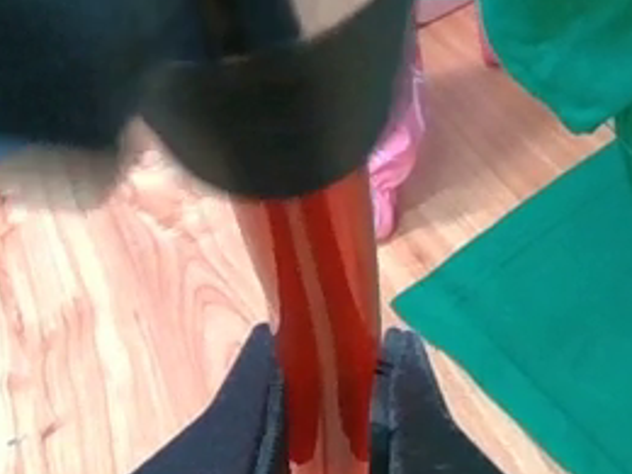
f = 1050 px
Q1. i need the depth for the spot at 52,360
A) 0.450 metres
B) 0.739 metres
A1. A

Q2. quick q: the spot at 397,249 under 0.2 metres from the cam?
A) Yes
B) No
A2. B

Q3. What distance separates the spot at 584,200 from the camera?
A) 0.414 metres
B) 0.707 metres
A3. A

Q4. Would the spot at 122,288 be more than 0.3 metres from the camera in this shot?
A) No
B) Yes
A4. B

Q5. What's the distance from my viewpoint to the spot at 147,370?
A) 0.199 metres
B) 0.428 metres
C) 0.093 metres
D) 0.916 metres
A5. B

Q6. Is the spot at 139,380 less than 0.2 metres from the camera?
A) Yes
B) No
A6. B

Q7. The spot at 37,414 is less than 0.8 metres from camera, true?
A) Yes
B) No
A7. A

